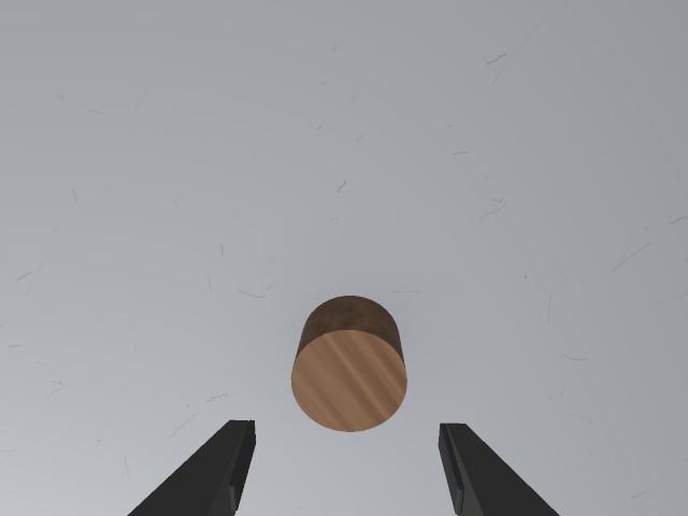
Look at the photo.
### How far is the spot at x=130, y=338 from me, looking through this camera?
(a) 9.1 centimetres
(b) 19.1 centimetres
b

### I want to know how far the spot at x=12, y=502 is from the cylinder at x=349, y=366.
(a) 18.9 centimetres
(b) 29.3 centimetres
a

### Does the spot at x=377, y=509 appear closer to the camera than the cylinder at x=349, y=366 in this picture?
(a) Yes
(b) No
b

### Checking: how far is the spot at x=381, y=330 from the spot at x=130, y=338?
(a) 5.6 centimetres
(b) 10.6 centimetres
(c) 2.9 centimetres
b

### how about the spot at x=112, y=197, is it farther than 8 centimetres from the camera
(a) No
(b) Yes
b

